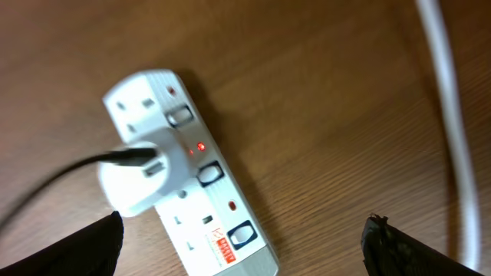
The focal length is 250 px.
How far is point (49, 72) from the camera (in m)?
0.253
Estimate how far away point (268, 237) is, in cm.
21.0
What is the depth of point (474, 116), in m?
0.193
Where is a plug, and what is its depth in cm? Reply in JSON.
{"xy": [139, 182], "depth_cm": 16.9}
